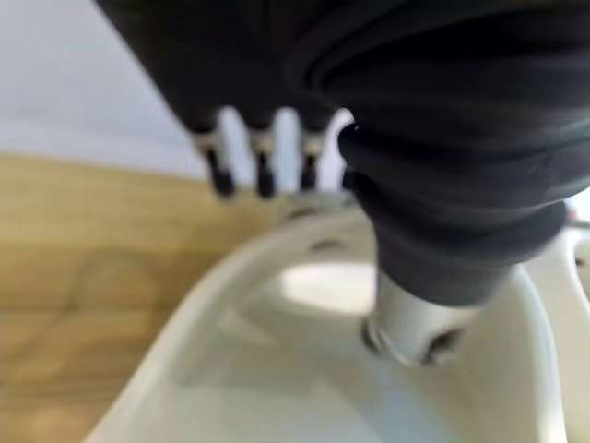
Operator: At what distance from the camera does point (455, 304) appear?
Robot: approx. 0.102 metres
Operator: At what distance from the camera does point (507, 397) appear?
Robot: approx. 0.161 metres
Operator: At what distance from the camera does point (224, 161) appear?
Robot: approx. 0.149 metres
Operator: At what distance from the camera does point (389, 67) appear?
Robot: approx. 0.061 metres
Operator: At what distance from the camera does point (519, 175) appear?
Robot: approx. 0.061 metres
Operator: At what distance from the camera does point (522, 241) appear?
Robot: approx. 0.079 metres
